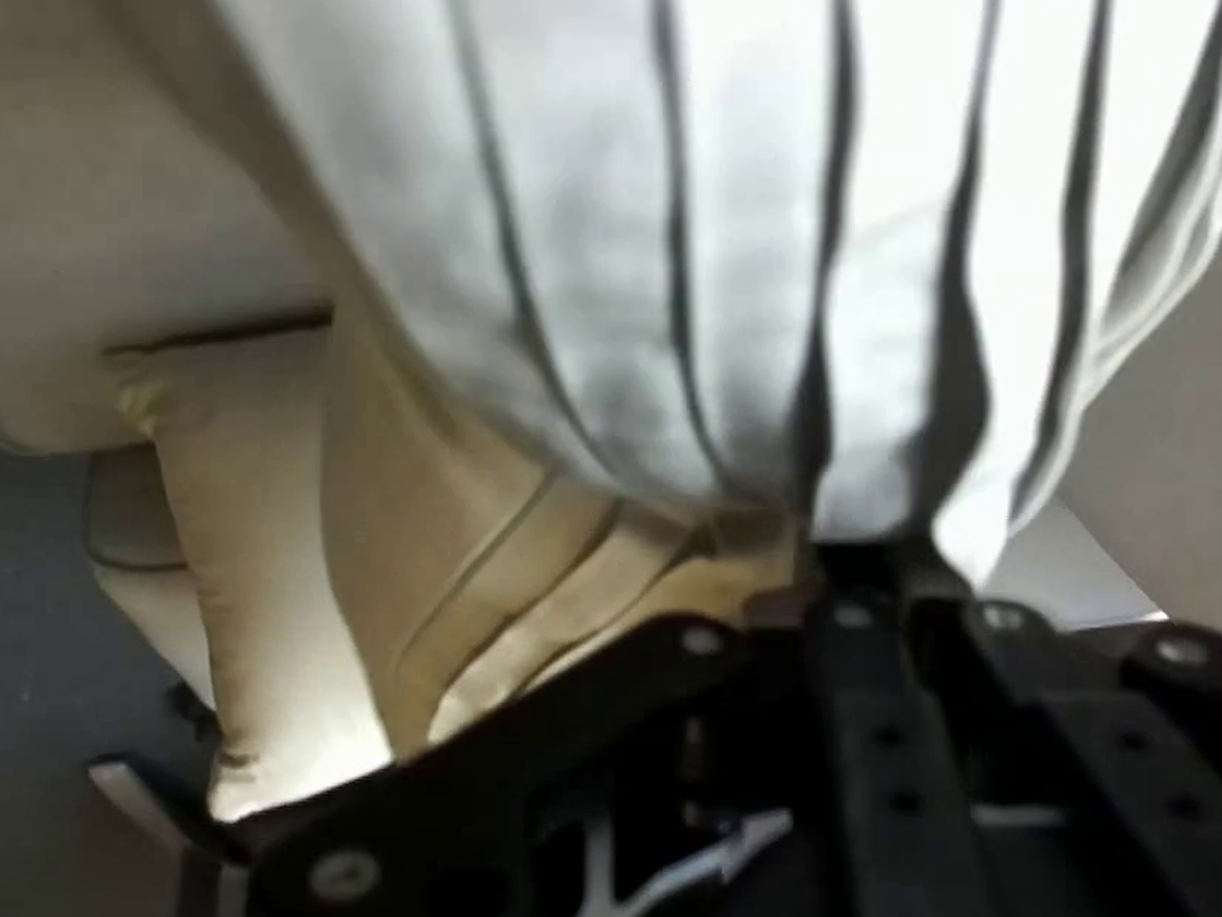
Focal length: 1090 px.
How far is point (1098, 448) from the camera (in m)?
0.567
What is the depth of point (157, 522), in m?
0.653
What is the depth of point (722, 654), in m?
0.118
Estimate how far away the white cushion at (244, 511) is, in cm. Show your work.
Actual size ≈ 24.8 cm
Opposite edges: (219, 341), (287, 802)
Apparent size = sqrt((287 - 219)^2 + (802 - 341)^2) = 466 px
Depth = focal length * actual size / apparent size = 1090 * 24.8 / 466 = 58.0 cm
